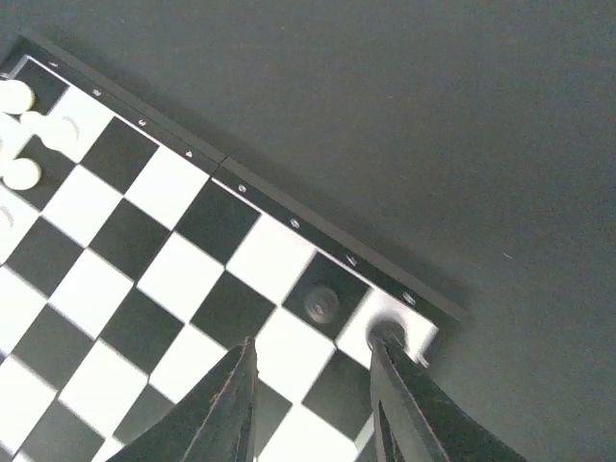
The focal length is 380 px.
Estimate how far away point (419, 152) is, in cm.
19.7
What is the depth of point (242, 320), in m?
0.176
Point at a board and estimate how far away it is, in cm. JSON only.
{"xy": [150, 254], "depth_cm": 18.4}
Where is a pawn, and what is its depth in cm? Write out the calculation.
Position in the image: (15, 93)
Opposite edges: (17, 81), (17, 114)
Size in the image = 114 − 81 = 33 px
Actual size ≈ 1.7 cm
Depth = focal length × actual size / size in the image = 380 × 1.7 / 33 = 19.6 cm
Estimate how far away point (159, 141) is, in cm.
19.2
